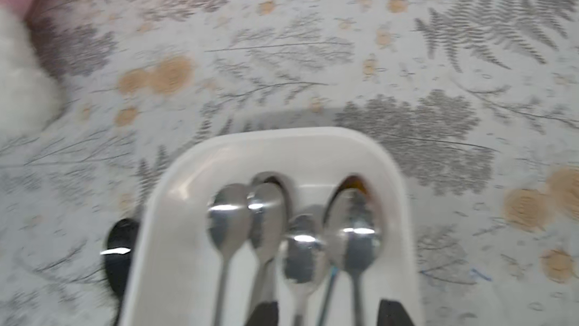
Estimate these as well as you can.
Is the gripper on the left-hand side of the silver spoon @ (265,201)?

no

Is the black spoon @ (123,235) within 40 centimetres of the gripper's fingertips in a straight line?

yes

